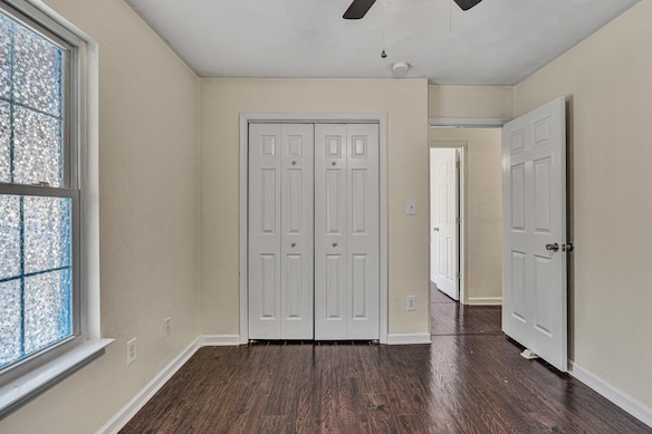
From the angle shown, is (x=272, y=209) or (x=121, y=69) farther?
(x=272, y=209)

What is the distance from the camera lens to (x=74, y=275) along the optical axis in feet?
5.10

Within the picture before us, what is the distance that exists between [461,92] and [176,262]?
287cm

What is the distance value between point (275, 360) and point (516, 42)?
2.91 m

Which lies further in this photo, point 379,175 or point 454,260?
point 454,260

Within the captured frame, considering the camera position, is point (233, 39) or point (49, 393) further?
point (233, 39)

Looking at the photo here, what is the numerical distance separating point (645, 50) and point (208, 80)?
9.91 ft

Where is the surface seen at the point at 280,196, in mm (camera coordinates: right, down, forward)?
(-396, -178, 2861)

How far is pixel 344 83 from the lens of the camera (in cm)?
281

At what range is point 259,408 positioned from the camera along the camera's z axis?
192cm

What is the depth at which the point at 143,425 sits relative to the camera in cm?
179

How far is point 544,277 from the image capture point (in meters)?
2.40

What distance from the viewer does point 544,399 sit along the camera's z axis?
1.95 meters

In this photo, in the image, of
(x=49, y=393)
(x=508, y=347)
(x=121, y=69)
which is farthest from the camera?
(x=508, y=347)

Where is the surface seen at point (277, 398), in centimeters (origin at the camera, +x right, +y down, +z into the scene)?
(-30, 112, 201)

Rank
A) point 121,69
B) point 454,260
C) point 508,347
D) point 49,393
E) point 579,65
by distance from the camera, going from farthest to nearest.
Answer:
point 454,260, point 508,347, point 579,65, point 121,69, point 49,393

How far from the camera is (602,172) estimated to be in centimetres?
202

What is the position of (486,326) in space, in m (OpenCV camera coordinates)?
(1.62, 1.10, 3.22)

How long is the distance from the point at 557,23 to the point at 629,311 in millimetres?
1789

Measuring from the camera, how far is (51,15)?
1.38 m

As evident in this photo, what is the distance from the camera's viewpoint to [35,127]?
4.49 feet

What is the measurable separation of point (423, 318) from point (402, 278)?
1.32 ft

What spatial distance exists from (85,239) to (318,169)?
1.75 meters
